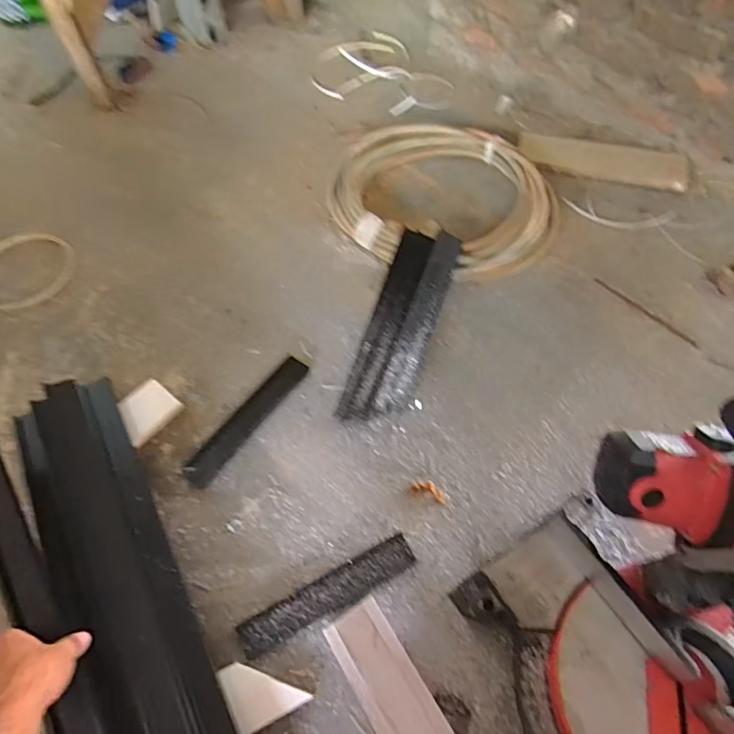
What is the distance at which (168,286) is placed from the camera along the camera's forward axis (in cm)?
95.5

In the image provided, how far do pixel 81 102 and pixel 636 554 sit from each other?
1529mm

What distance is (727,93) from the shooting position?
976mm

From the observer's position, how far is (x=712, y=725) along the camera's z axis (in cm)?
51.7

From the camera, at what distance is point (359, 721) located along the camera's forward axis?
1.946ft

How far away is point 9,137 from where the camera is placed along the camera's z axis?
1152mm

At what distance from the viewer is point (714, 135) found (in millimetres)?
1028

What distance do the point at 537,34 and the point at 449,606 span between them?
1244 millimetres

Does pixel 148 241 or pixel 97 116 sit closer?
pixel 148 241

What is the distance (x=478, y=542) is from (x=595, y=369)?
368 mm

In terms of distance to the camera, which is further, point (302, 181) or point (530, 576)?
point (302, 181)

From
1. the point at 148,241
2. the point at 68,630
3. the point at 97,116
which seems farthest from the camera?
the point at 97,116

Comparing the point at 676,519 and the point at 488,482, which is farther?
the point at 488,482

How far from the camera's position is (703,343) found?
0.854 metres

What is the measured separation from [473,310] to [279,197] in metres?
0.494

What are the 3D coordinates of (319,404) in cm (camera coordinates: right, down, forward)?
(-7.8, 6.2, 81.7)

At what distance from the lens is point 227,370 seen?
33.89 inches

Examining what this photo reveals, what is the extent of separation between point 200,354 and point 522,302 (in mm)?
589

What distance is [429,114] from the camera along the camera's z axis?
1185 millimetres

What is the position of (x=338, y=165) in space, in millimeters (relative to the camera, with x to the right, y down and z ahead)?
(-64, -447, 1098)

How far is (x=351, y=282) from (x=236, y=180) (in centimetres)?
39.0

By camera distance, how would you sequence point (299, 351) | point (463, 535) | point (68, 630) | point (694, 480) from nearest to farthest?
point (694, 480) < point (68, 630) < point (463, 535) < point (299, 351)

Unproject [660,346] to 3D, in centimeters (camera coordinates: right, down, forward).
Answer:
(51.4, -3.6, 86.8)
